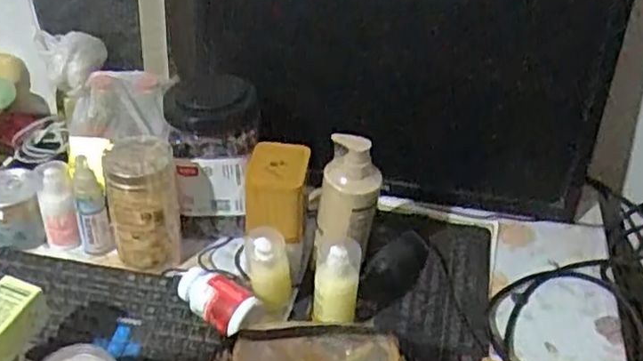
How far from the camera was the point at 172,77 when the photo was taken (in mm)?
908

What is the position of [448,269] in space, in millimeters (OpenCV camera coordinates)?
(149, 107, 847)

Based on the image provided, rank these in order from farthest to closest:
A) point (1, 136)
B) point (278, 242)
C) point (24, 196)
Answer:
1. point (1, 136)
2. point (24, 196)
3. point (278, 242)

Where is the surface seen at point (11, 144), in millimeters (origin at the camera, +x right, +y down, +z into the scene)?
(-442, -51, 933)

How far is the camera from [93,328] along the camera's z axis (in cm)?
73.1

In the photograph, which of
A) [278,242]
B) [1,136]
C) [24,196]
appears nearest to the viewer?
[278,242]

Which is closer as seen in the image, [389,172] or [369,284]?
[369,284]

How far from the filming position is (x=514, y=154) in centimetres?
96.9

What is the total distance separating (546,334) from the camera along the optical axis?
784 millimetres

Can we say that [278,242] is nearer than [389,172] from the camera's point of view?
Yes

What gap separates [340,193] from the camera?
2.480 ft

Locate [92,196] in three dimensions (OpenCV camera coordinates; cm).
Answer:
(-27.3, 1.9, 79.1)

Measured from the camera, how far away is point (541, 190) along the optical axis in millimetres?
967

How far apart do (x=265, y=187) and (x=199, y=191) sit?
12.9 centimetres

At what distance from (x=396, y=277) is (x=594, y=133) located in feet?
1.027

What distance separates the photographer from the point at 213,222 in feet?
2.893

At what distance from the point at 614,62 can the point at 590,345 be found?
1.083ft

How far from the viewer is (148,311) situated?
2.460 feet

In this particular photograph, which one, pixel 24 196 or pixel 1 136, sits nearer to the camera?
pixel 24 196

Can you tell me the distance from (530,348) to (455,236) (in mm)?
190

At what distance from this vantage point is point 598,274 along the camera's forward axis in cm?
86.6

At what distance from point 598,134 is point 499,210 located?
15.9cm

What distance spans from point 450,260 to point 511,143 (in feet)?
0.664
